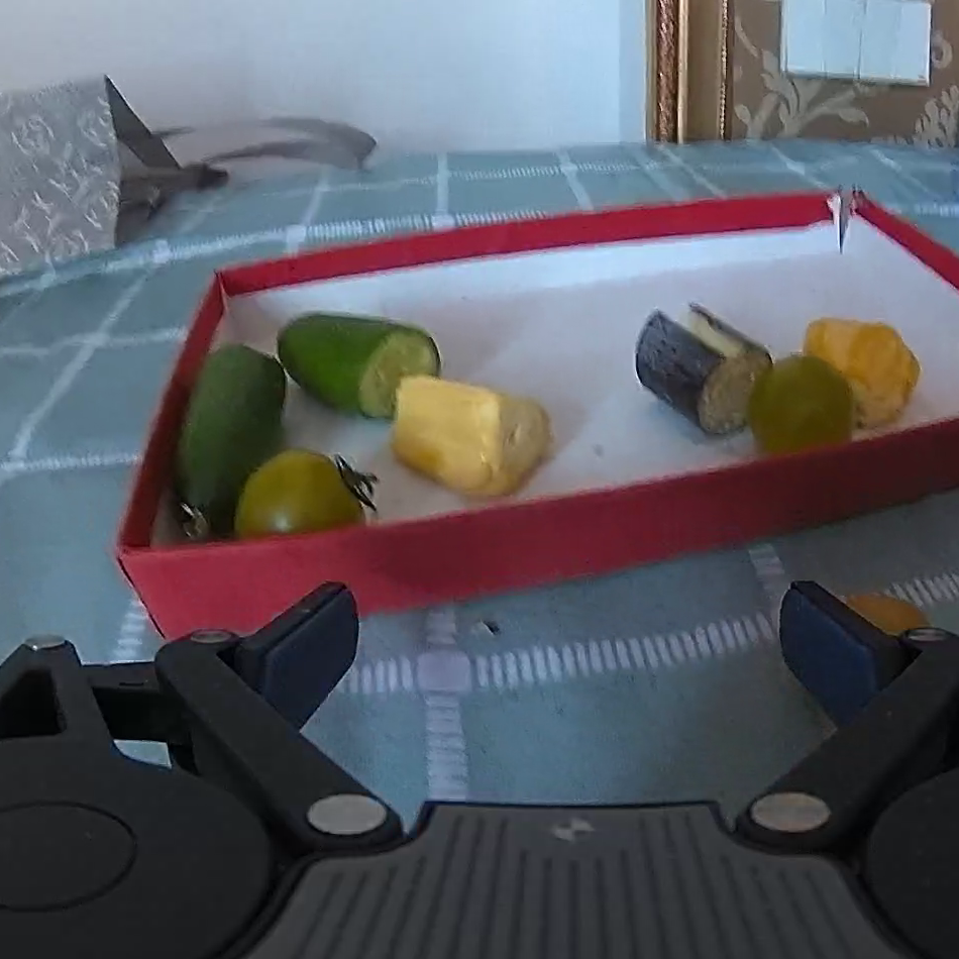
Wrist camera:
Robot gripper fingers open to 50 mm: is the yellow chunk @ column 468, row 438 too wide to fit between them?
no
With respect to the yellow chunk, where is the red tray @ column 541, row 306 in depth from the camera: closer or farther?
farther
